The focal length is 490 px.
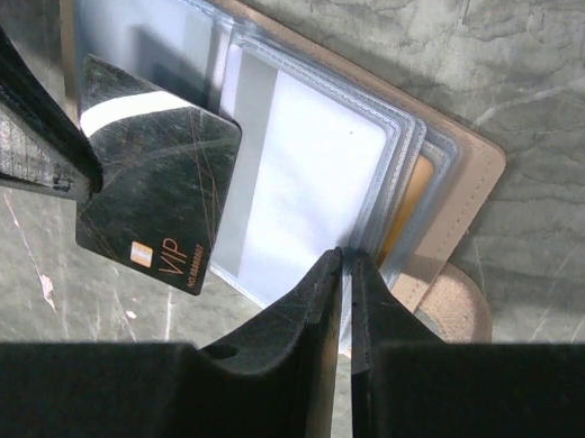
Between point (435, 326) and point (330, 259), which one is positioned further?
point (435, 326)

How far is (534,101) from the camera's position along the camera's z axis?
0.11 metres

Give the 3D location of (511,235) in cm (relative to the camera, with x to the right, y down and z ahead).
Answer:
(6.0, 0.5, 12.7)

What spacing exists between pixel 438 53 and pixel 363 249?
61 millimetres

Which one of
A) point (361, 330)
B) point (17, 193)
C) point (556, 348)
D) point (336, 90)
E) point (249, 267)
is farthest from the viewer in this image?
point (17, 193)

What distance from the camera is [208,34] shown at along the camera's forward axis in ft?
0.48

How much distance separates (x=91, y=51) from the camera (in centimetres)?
17.7

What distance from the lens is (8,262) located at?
1.144ft

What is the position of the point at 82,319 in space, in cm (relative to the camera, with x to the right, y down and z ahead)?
(-12.7, 6.1, 32.4)

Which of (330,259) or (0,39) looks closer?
(330,259)

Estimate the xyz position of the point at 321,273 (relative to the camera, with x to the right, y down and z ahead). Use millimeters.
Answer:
(7, 13, 122)

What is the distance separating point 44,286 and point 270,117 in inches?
9.94

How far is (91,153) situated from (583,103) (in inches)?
6.27

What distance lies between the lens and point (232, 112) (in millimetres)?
153

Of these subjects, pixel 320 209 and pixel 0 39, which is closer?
pixel 320 209

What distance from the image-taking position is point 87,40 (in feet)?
0.58

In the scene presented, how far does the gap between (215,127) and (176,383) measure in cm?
13.1

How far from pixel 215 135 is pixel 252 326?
8.5cm

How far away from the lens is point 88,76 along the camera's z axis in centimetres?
17.9

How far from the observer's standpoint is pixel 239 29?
0.464ft

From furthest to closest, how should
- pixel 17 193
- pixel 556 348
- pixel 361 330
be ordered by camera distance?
pixel 17 193
pixel 361 330
pixel 556 348

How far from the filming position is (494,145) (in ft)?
0.39

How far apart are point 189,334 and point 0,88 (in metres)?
0.14
